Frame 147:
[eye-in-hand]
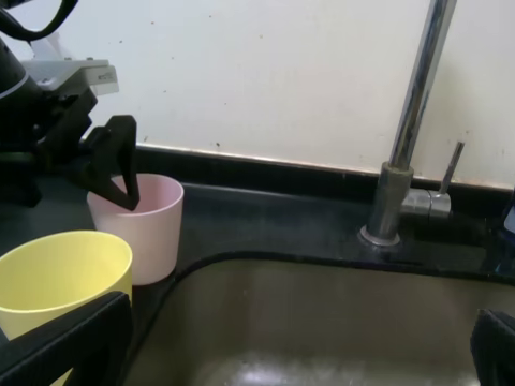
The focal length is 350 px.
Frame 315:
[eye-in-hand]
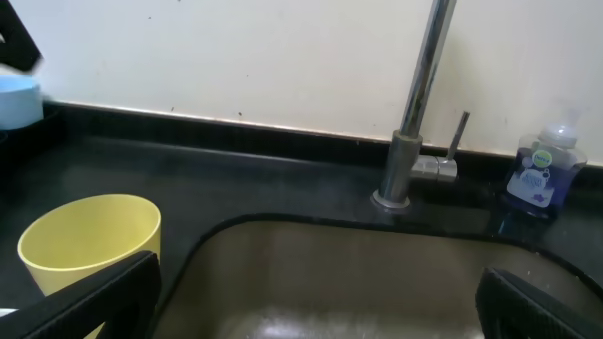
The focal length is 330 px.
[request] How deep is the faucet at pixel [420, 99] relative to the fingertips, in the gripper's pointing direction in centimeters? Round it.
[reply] The faucet at pixel [420, 99] is 31 cm ahead.
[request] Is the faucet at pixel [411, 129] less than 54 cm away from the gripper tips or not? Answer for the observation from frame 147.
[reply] Yes.
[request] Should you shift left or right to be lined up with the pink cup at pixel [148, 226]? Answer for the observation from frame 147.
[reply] My answer: left.
